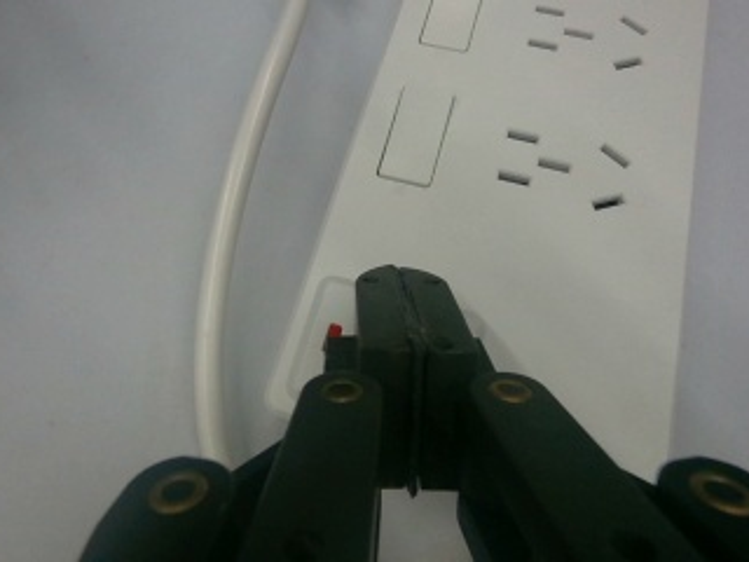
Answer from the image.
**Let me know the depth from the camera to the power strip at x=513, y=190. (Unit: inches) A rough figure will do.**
5 inches.

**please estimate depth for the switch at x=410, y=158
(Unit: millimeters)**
129 millimeters.

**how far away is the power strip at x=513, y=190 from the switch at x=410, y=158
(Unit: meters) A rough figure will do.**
0.03 meters.

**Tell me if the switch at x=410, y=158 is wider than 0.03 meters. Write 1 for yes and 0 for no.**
0

